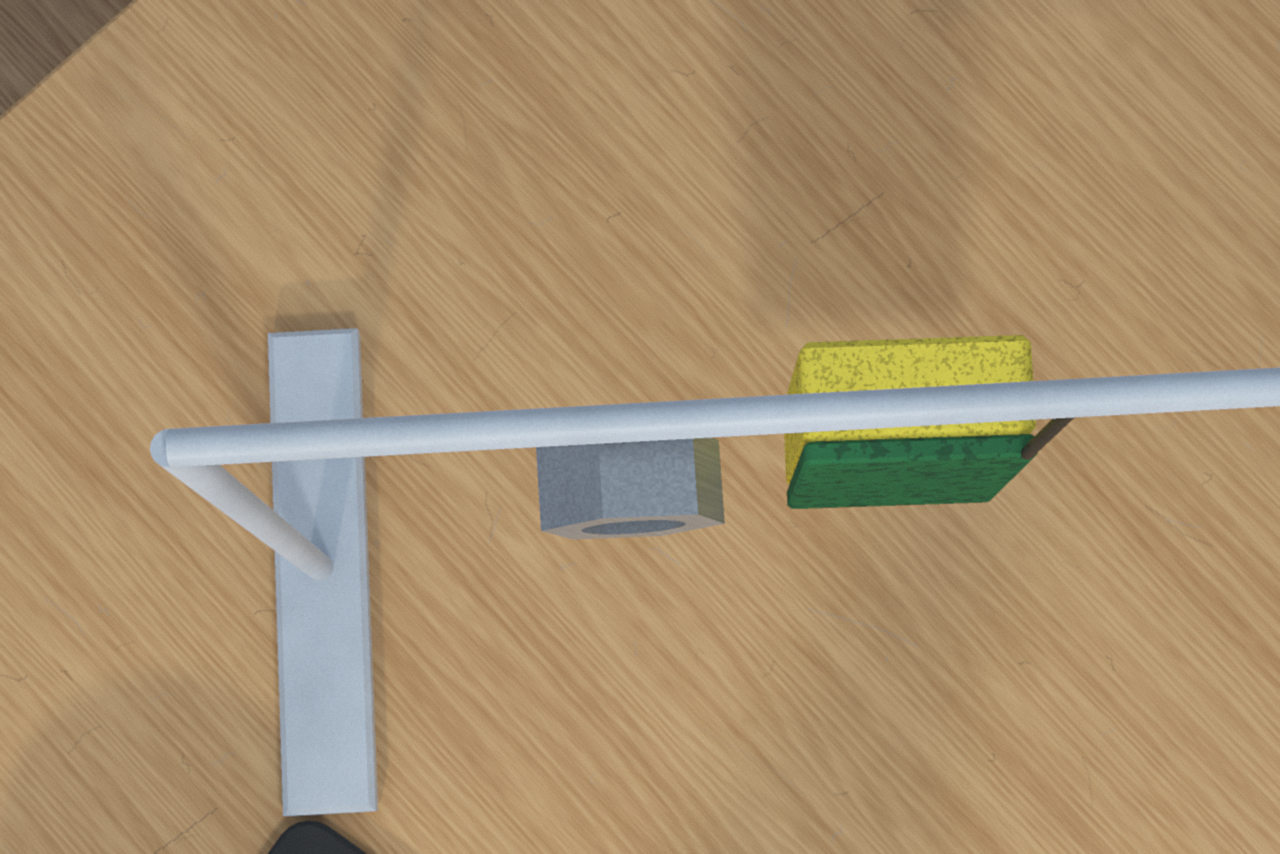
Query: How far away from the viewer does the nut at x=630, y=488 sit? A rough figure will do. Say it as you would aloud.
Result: fifty-six centimetres
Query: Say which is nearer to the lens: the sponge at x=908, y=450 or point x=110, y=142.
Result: the sponge at x=908, y=450
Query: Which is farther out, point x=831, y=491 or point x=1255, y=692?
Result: point x=1255, y=692
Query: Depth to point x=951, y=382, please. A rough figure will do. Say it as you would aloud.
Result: sixty-three centimetres
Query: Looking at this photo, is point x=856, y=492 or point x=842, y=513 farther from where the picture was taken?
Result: point x=842, y=513
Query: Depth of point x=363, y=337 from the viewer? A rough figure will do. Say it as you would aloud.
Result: eighty-three centimetres
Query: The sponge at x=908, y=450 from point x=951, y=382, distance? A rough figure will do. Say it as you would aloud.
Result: two centimetres
